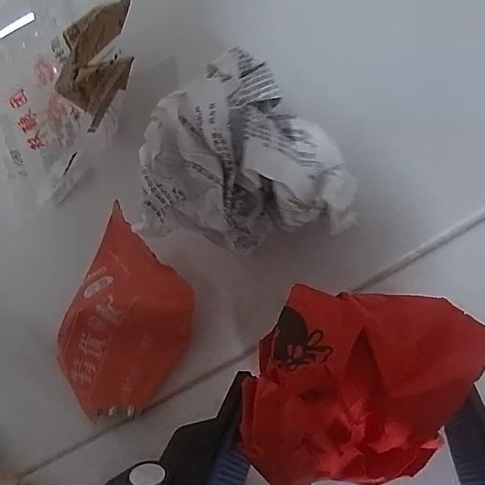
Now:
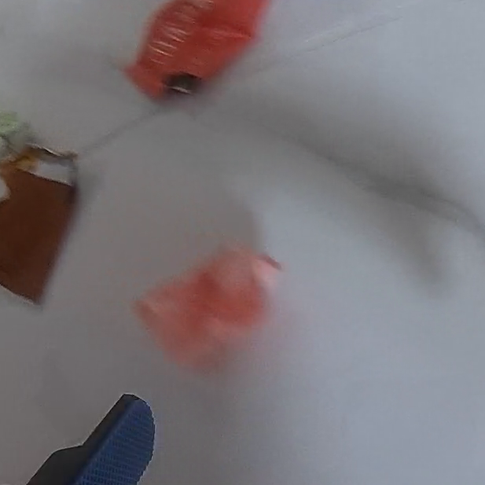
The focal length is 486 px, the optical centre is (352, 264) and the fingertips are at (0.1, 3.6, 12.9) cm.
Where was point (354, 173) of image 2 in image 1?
out of view
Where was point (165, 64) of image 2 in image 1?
[89, 394]
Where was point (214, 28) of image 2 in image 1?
[134, 340]
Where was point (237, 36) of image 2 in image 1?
[167, 348]
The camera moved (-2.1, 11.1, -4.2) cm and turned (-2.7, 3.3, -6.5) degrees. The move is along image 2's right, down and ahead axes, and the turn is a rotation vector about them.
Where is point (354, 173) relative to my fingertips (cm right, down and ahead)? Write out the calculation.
Same point in image 1: out of view, so can't triangulate
Depth by eye ≈ 17.3 cm
Right of the camera = (x − centre x) × depth / focal length = (354 − 352) × 17.3 / 486 = 0.1 cm
Down from the camera = (y − centre y) × depth / focal length = (173 − 264) × 17.3 / 486 = -3.2 cm
From the fingertips = (right, down, depth) − fingertips = (0.1, -3.2, 17.3) − (0.1, 3.6, 12.9) = (0.0, -6.8, 4.4) cm
Would closing now pinch that exact spot? no
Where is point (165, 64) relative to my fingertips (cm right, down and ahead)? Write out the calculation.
Same point in image 1: (89, 394)
Lens distortion: too large to triangulate
Depth by eye ≈ 18.0 cm
Right of the camera ≈ -7.8 cm
Down from the camera ≈ -8.4 cm
From the fingertips = (right, down, depth) − fingertips = (-7.8, -8.4, 18.0) − (0.1, 3.6, 12.9) = (-7.9, -12.0, 5.1) cm
Would closing now pinch that exact spot? no
